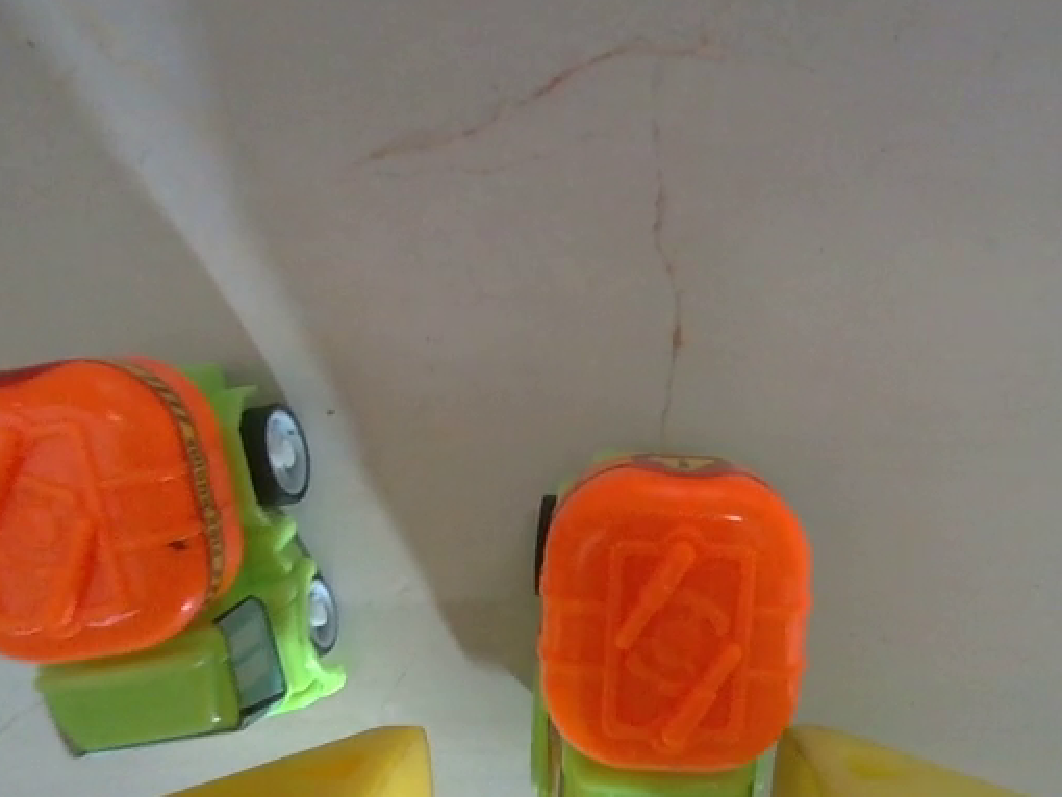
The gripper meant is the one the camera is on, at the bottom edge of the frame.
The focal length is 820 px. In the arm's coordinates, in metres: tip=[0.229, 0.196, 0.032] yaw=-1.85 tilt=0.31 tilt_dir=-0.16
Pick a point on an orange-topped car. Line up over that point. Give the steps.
Orange-topped car: at (671, 644)
Spot straight below the gripper: (605, 769)
Offset right in the image ≈ 0.006 m
Offset up in the image ≈ 0.022 m
Image right, in the arm's axes = (cos(yaw), sin(yaw)) = (cos(-1.85), sin(-1.85)) = (-0.276, -0.961)
Image up, in the arm's axes = (-sin(yaw), cos(yaw)) = (0.961, -0.276)
Move = offset right · image right + offset up · image up = 0.006 · (-0.276, -0.961) + 0.022 · (0.961, -0.276) = (0.019, -0.012) m
Target = tip + move = (0.229, 0.196) + (0.019, -0.012) = (0.248, 0.184) m
Length of the move = √(0.019² + (-0.012)²) = 0.022 m
Lined up before the move (within 0.02 m)? 0.022 ≥ 0.02, so no
